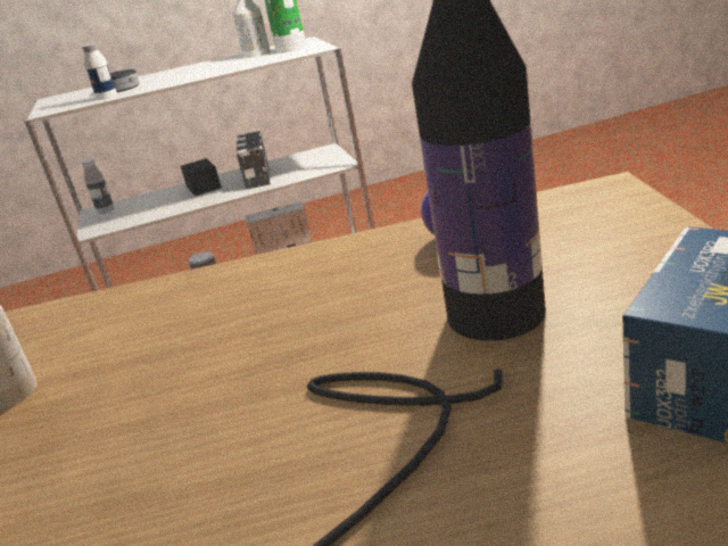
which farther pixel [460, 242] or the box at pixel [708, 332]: Pixel [460, 242].
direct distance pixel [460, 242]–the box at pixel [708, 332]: 0.179 meters.
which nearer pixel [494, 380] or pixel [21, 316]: Pixel [494, 380].
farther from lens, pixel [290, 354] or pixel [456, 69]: Pixel [290, 354].
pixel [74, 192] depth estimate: 1.899 meters.
